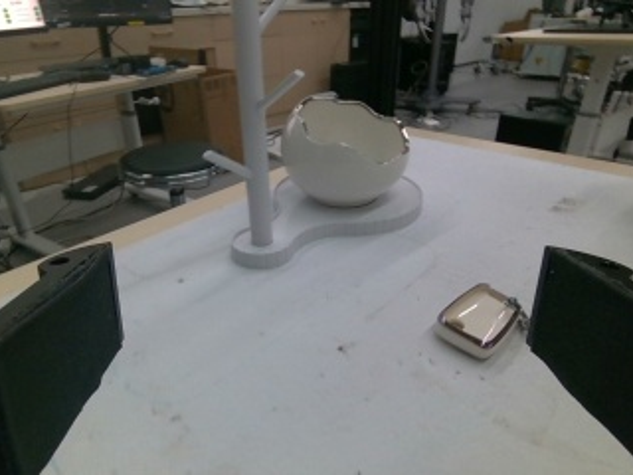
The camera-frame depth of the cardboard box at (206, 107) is 214.5 cm.
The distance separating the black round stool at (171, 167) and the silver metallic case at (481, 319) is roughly 102.9 cm.
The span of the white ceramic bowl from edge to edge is 12.5 cm.
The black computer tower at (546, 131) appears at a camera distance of 186.3 cm.
